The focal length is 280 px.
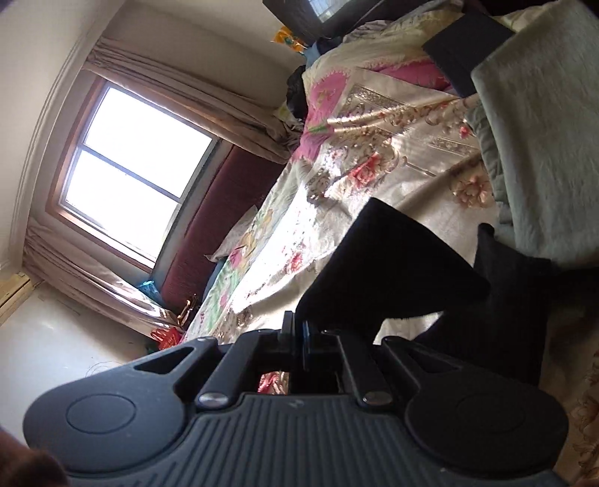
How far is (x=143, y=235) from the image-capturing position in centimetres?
235.8

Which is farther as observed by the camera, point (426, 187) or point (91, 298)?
point (91, 298)

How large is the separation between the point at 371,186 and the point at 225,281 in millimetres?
875

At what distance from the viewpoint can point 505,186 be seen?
0.502 feet

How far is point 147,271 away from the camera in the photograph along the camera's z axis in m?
2.37

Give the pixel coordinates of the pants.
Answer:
[393,269]

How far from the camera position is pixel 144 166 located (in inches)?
84.37

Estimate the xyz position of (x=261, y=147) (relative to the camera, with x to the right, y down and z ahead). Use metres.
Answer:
(-0.257, -0.803, 1.991)

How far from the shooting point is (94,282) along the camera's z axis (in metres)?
2.12

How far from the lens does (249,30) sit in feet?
4.97

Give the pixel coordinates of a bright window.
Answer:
[138,168]

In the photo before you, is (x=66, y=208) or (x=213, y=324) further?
(x=66, y=208)

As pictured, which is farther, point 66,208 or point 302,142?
point 66,208

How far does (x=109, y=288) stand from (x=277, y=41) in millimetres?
2412

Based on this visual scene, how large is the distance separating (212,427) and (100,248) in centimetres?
284.8

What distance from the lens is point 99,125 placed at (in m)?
1.90

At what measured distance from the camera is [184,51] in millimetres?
1667

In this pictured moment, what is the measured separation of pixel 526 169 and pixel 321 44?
1021 mm

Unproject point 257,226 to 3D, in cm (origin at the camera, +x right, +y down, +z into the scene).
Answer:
(-15.2, -10.6, 109.4)

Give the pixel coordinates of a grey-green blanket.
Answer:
[539,142]
